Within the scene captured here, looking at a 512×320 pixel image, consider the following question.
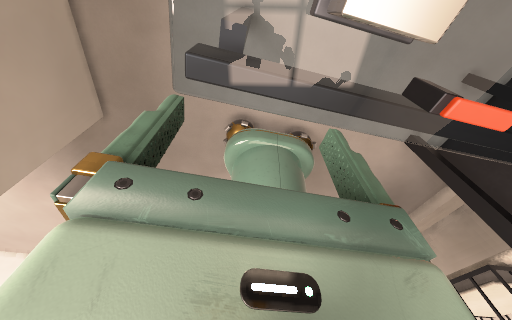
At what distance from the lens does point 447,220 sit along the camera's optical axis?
159.3 centimetres

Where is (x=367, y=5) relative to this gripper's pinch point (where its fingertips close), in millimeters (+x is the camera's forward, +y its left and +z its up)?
(-5, -83, 89)

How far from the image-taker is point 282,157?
83.7cm

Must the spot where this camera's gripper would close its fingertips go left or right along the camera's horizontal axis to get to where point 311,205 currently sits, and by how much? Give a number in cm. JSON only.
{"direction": "right", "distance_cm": 1.8}

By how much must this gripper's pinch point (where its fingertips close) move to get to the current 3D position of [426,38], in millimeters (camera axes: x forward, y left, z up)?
(9, -140, 73)

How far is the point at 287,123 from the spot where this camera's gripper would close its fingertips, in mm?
991

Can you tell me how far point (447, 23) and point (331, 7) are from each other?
0.298 feet

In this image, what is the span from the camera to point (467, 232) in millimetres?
1453

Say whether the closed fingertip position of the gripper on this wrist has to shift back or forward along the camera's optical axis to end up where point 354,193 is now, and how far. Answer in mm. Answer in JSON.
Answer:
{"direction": "back", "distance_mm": 41}

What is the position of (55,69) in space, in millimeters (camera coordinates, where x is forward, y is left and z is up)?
(752, 785, 354)

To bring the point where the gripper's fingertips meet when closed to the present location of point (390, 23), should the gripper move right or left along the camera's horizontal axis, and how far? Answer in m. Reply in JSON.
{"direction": "right", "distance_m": 0.105}

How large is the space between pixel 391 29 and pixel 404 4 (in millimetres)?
16

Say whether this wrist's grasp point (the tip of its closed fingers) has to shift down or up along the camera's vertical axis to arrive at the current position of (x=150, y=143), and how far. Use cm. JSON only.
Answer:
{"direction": "down", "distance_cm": 2.0}

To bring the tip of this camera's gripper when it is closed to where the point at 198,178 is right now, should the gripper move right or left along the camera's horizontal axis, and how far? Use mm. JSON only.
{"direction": "left", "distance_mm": 21}

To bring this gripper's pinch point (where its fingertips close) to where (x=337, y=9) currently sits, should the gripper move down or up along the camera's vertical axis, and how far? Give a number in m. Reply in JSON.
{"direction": "up", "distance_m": 0.094}

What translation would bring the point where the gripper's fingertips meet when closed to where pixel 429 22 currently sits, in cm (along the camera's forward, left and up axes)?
(0.2, -13.6, 8.1)

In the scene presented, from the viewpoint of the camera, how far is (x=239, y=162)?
2.904ft

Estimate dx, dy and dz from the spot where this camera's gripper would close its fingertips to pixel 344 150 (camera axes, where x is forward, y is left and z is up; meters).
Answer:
(-0.021, -0.058, -0.022)

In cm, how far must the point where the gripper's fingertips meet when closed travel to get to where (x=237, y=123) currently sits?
86.5
